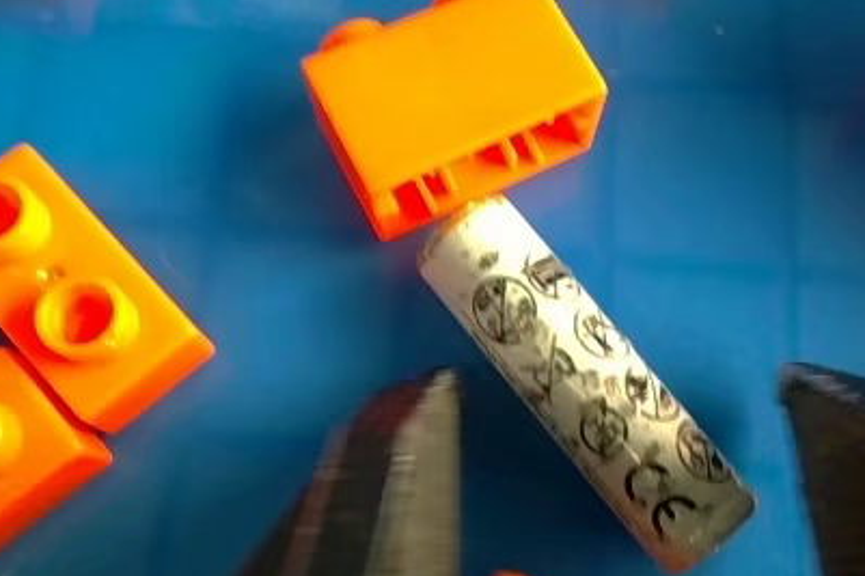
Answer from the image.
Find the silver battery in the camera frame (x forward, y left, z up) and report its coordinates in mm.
[104, 6, 8]
